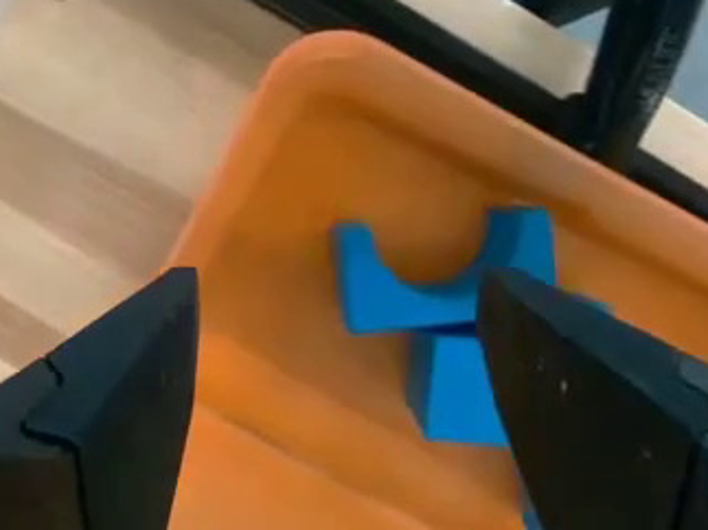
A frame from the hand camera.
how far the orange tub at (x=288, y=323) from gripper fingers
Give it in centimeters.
13.0
